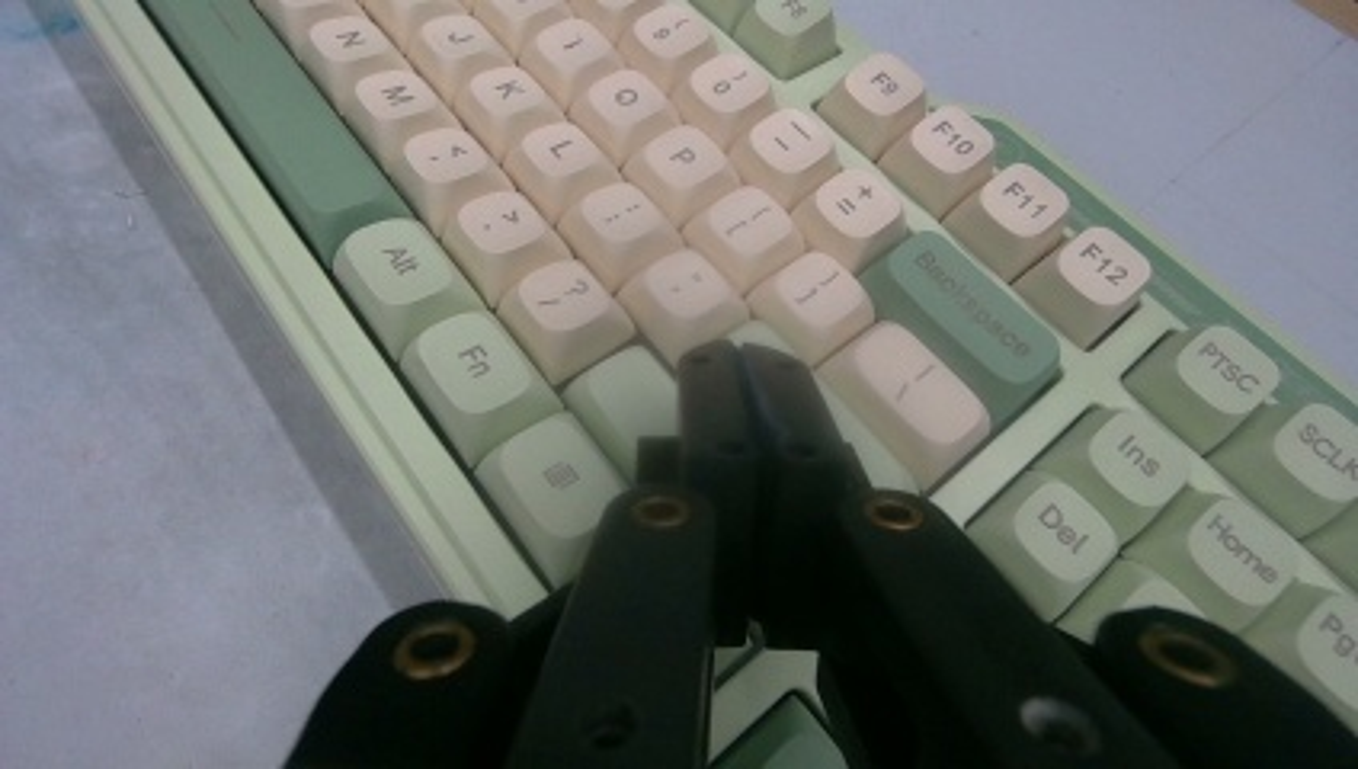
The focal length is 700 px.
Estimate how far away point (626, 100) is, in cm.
14.0
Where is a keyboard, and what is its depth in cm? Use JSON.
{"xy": [536, 190], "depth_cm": 13.0}
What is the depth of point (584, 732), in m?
0.048
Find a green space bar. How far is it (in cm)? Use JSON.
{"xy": [337, 197], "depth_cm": 12.1}
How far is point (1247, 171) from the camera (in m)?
0.218
